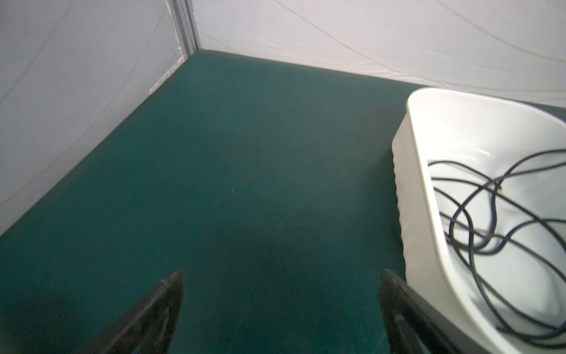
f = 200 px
camera distance difference pixel (322, 25) vs the white tray at (419, 172): 20 cm
pixel (274, 261)–the white tray at (419, 172) distance: 14 cm
larger camera distance pixel (133, 43) or pixel (476, 178): pixel (133, 43)
spatial distance pixel (322, 25) to pixel (233, 82): 19 cm
farther from lens, pixel (274, 261) or pixel (233, 82): pixel (233, 82)
camera depth of pixel (298, 314): 15 cm
dist pixel (298, 314) to pixel (133, 43): 40 cm
viewer distance to pixel (138, 176): 22 cm
